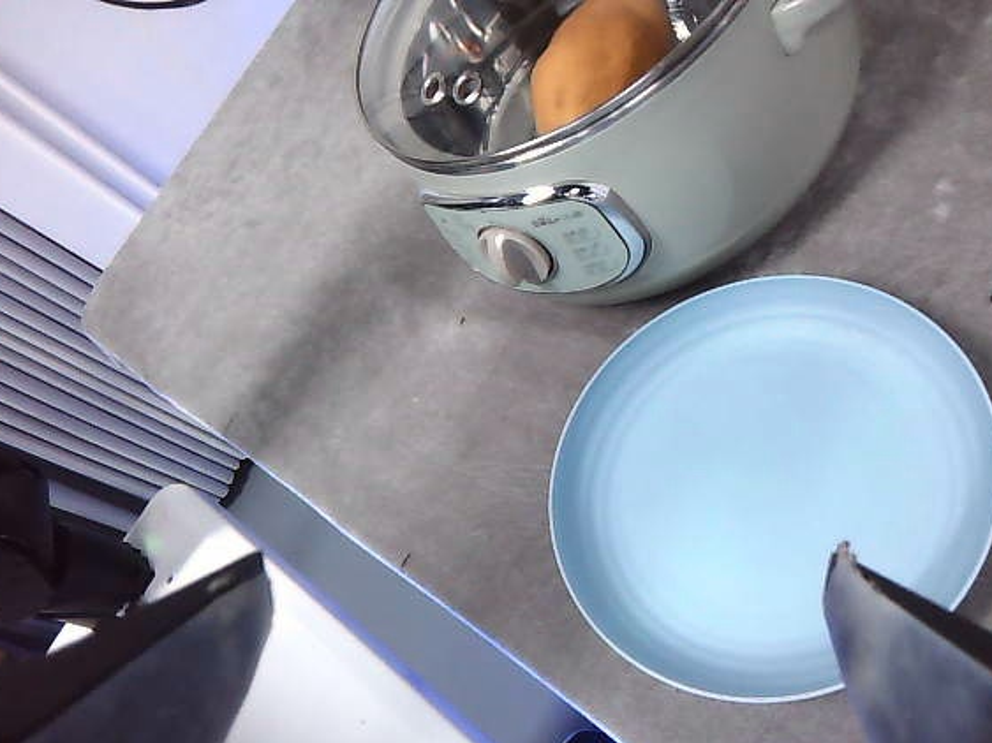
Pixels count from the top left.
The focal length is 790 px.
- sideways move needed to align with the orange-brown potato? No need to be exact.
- 31 millimeters right
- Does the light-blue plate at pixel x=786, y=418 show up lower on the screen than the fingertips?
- no
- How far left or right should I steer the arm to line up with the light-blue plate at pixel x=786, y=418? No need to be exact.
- 112 millimeters right
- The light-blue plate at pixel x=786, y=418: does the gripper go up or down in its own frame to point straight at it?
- down
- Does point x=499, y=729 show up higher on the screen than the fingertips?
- no
